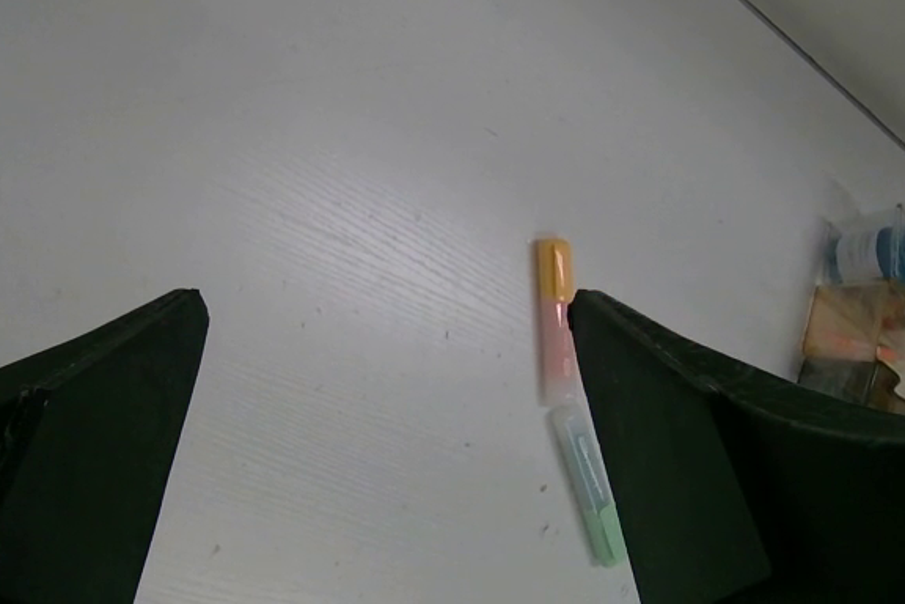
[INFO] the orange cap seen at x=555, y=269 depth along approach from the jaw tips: 17.1 centimetres
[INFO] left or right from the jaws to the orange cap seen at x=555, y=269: Right
